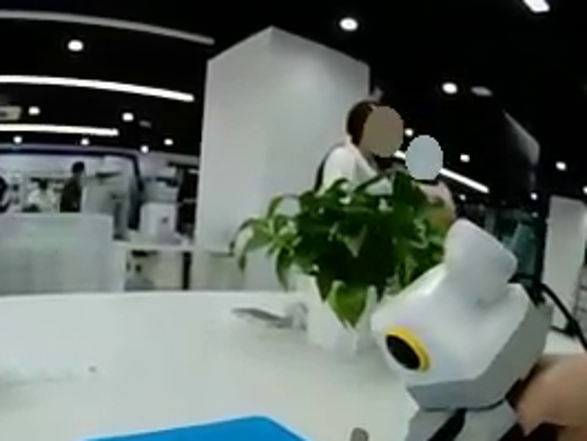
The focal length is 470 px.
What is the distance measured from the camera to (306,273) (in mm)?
795

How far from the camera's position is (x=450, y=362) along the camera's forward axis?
19.9 centimetres

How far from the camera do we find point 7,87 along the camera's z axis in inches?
171.26

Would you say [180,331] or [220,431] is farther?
[180,331]

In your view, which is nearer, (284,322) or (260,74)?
(284,322)

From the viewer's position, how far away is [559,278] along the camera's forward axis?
16.173 ft

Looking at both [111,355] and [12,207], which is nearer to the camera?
[111,355]

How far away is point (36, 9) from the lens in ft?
10.18

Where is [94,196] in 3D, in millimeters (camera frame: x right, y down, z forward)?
(-1594, -253, 3589)

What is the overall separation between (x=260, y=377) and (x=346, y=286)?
228 mm

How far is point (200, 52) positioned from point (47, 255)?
3.27 m

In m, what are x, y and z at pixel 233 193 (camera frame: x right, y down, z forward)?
(-0.426, -0.195, 3.405)

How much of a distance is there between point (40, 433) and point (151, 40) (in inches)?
166.35

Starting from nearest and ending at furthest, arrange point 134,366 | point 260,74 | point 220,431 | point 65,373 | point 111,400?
point 220,431
point 111,400
point 65,373
point 134,366
point 260,74

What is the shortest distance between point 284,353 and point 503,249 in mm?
593

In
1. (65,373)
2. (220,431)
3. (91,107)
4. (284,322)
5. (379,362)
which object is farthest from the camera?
(91,107)

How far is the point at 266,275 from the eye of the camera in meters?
2.87

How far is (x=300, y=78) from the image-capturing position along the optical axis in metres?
3.37

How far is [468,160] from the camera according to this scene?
15.719 ft

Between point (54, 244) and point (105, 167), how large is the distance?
11.773 ft

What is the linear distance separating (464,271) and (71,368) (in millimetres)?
533

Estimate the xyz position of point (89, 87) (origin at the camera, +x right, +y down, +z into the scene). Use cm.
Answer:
(-207.5, -157.2, 465.5)

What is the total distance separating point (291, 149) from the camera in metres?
3.30
